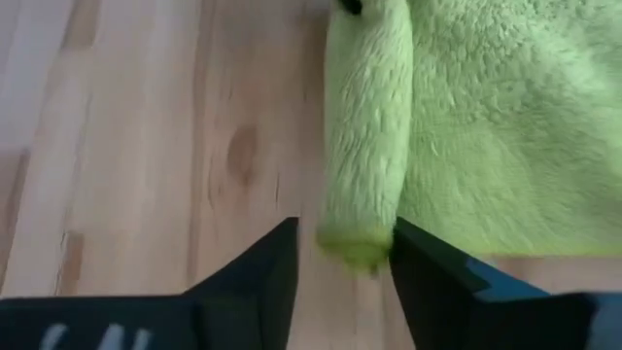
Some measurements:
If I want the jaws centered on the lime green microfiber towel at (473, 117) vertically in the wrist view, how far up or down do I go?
up by 1.4 inches
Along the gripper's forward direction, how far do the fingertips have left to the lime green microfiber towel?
1.0 inches
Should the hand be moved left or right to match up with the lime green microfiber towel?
right
